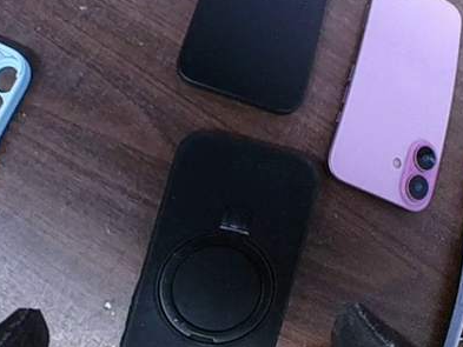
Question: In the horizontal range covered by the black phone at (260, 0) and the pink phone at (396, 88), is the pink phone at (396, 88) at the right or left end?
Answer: Right

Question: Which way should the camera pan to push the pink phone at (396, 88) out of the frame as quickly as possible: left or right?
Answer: Left

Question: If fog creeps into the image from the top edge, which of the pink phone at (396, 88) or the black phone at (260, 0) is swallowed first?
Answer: The black phone

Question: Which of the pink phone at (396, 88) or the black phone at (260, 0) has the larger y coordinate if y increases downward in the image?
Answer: The pink phone

